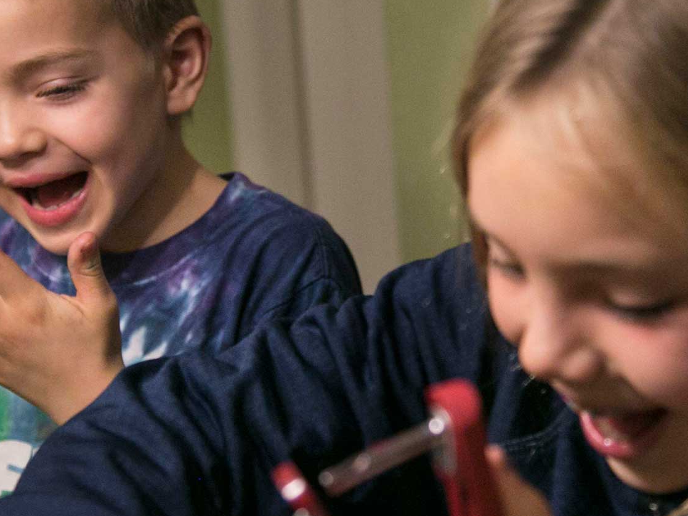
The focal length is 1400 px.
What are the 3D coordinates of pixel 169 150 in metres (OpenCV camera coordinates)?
(-0.15, -0.09, 1.20)

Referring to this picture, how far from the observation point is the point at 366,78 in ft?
8.38

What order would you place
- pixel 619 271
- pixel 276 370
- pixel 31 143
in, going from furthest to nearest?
1. pixel 31 143
2. pixel 276 370
3. pixel 619 271

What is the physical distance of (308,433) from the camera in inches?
32.7

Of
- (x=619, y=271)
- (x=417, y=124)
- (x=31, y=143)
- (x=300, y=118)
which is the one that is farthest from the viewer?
(x=300, y=118)

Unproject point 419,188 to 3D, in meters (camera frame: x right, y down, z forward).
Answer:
(0.12, -0.11, 2.14)

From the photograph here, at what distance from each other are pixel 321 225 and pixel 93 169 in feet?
0.65

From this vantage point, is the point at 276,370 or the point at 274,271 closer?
the point at 276,370

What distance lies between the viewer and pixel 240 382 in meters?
0.83

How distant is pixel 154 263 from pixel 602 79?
0.63m

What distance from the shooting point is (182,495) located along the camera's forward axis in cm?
77

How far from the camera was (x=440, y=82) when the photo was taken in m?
2.05

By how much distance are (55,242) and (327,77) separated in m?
1.52

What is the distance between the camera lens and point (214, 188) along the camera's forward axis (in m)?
1.23

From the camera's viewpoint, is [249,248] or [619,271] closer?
[619,271]

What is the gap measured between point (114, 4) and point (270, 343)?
410mm

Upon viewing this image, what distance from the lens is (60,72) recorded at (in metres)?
1.11

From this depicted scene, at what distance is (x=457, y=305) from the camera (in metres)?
0.87

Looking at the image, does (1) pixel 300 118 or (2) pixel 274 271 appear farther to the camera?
(1) pixel 300 118

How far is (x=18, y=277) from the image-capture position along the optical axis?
3.26 ft

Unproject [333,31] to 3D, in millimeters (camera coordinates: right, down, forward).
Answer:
(-19, -422, 2604)

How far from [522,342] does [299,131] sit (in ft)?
6.85

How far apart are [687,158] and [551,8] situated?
114 millimetres
